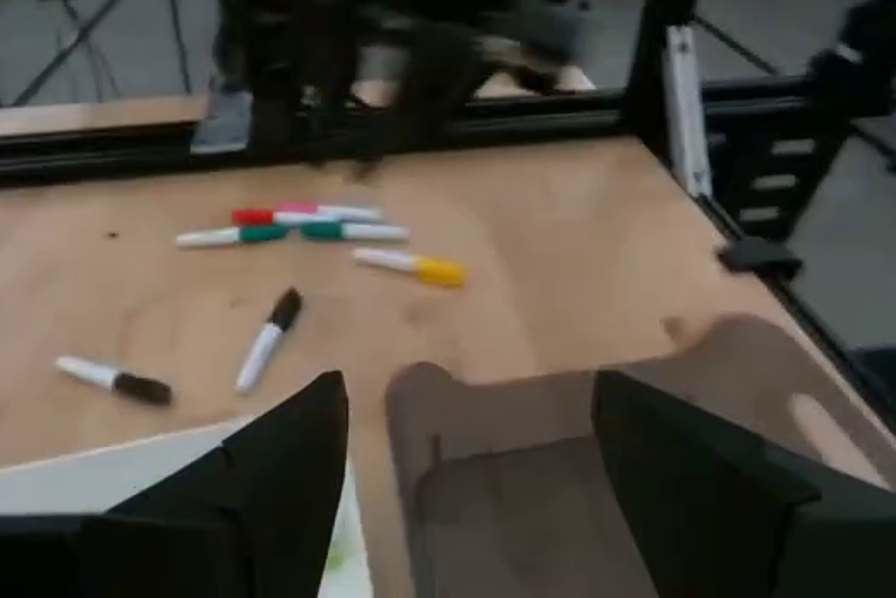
Lateral shift needed to align the end effector with the green cap located at (325,231)?
Estimate: 8.4 cm to the left.

how far till the fingertips are even with the green cap located at (325,231)
That'd be 34.1 cm.

Distance from the jaw tips to the black-and-white marker located at (141,389) along the approach axis?
I'd say 20.0 cm.

Please say if the black-and-white marker located at (141,389) is on the left or right of the tool.
Going by the photo, left.

Would moving the gripper 46 cm in its pointing direction leave it still before the green marker located at (241,234)?
nope

In order to align with the green marker located at (241,234), should the arm translate left or right?
I'd say left.

